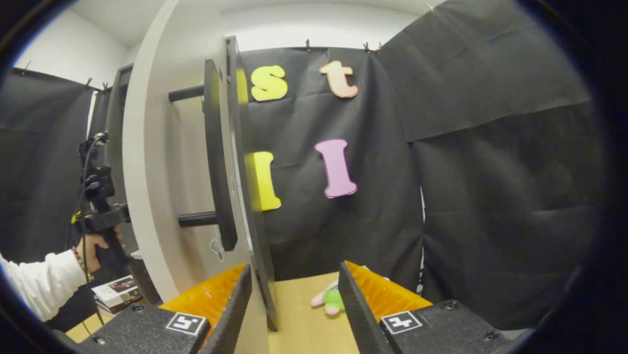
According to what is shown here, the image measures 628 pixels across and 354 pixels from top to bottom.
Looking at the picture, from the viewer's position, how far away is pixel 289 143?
3.347 feet

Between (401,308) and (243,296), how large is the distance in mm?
89

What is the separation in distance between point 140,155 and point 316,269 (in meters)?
1.043

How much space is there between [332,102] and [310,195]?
1.841 feet

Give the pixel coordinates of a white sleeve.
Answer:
[41,278]

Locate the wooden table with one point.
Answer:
(310, 351)

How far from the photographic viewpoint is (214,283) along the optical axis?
97mm

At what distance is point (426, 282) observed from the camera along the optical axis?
3.051ft

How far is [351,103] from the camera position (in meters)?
1.062

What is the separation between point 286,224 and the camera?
3.175 feet

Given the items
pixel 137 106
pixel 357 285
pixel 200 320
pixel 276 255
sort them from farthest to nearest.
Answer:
1. pixel 276 255
2. pixel 357 285
3. pixel 137 106
4. pixel 200 320

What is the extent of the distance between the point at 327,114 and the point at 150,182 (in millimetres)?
1048

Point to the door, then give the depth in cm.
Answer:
(159, 174), 9.6 cm

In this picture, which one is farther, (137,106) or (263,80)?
(263,80)

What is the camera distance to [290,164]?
1.008 meters

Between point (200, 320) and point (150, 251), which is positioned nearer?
point (200, 320)

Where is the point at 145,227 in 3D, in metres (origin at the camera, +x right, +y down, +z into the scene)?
(-0.086, 0.029, 0.080)

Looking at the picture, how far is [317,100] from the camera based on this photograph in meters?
1.059

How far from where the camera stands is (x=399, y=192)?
101.7cm

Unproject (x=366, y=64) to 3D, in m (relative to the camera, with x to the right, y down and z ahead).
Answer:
(0.338, -0.779, 1.094)
